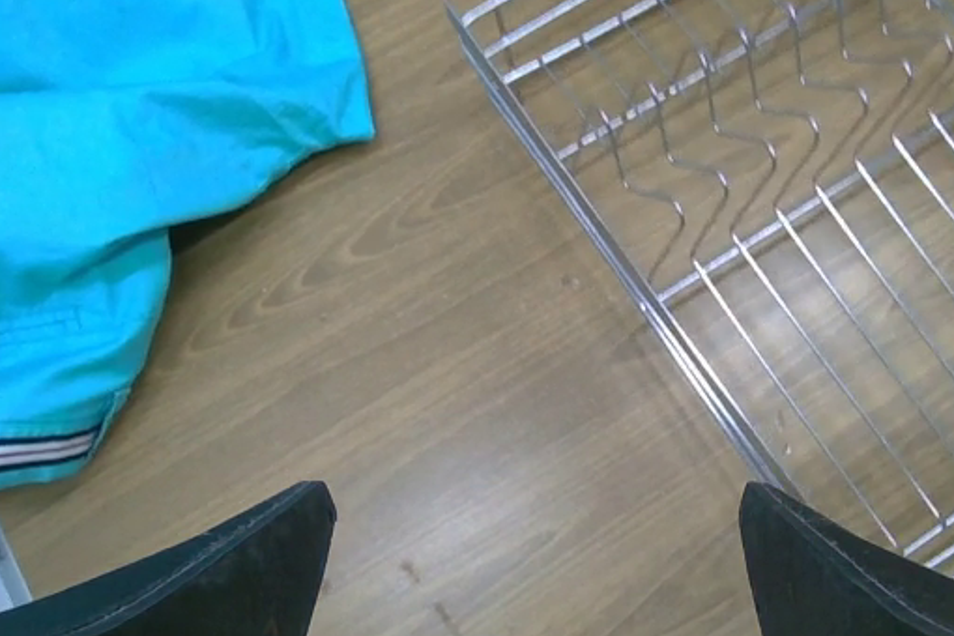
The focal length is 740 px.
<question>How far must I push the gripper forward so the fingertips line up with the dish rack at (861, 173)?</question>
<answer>0.335m along the approach axis.</answer>
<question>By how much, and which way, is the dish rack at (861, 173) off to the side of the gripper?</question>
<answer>0.198m to the right.</answer>
